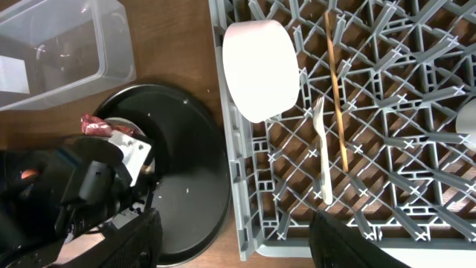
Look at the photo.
Q: Lateral offset direction of the round tray at (174, 120) relative to the TCP: left or right?
A: left
Q: the depth at the round tray at (174, 120)?
A: about 47 centimeters
Q: The fork at (317, 120): nearer than 20 centimeters to the end effector's fingertips? Answer yes or no.
A: no
